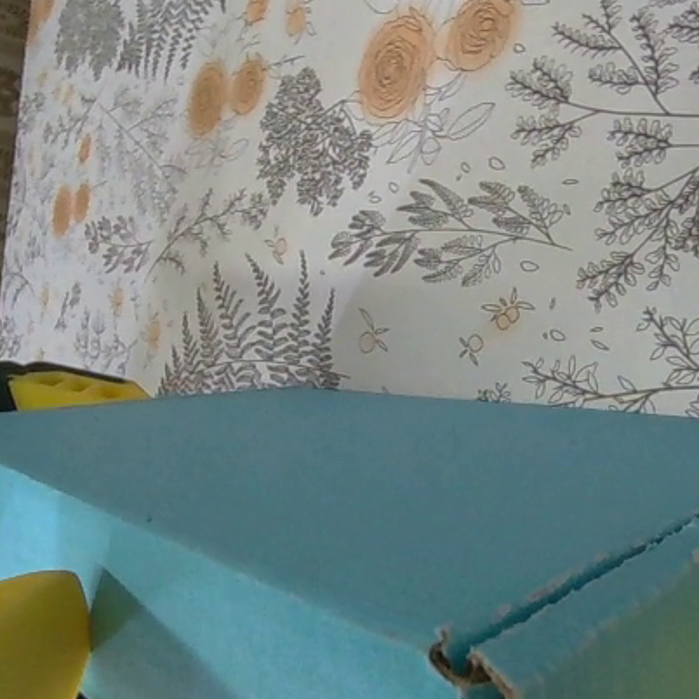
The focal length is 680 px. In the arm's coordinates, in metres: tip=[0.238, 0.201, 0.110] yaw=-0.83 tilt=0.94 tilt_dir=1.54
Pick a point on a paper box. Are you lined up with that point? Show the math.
Paper box: at (324, 574)
Going straight down, the gripper lands at: (429, 599)
Gap right in the image ≈ 0.009 m (measured parallel to the ground, though from here the point appears left of the landing spot)
Gap up in the image ≈ 0.008 m
Image right, in the arm's axes = (cos(yaw), sin(yaw)) = (cos(-0.83), sin(-0.83)) = (0.675, -0.738)
Image up, in the arm's axes = (-sin(yaw), cos(yaw)) = (0.738, 0.675)
Move = gap right × image right + gap up × image up = 0.009 × (0.675, -0.738) + 0.008 × (0.738, 0.675) = (0.012, -0.001) m
Target = tip + move = (0.238, 0.201) + (0.012, -0.001) = (0.250, 0.200) m
Length of the move = √(0.012² + (-0.001)²) = 0.012 m
Lined up (within 0.02 m)? 0.012 < 0.02, so yes
